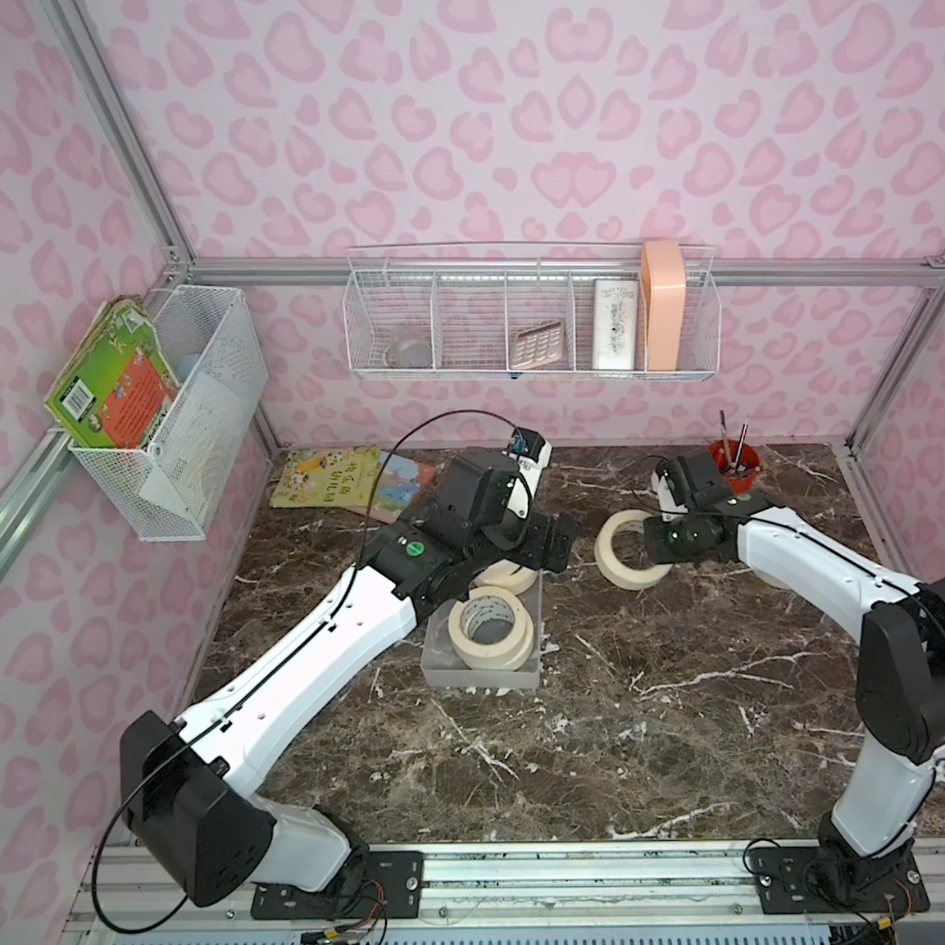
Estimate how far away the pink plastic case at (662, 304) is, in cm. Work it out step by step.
Actual span ≈ 18.2 cm
Edge pixels: (662, 239), (662, 370)
Span in pixels = 370 - 239 = 131 px
Focal length ≈ 610 px
Depth = focal length · actual span / span in pixels = 610 · 18.2 / 131 = 84.7 cm
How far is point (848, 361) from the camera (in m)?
1.135
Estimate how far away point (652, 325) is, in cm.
86.8
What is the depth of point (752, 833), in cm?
78.8
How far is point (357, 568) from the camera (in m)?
0.517
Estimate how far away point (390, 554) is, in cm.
52.8
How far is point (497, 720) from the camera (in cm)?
88.3
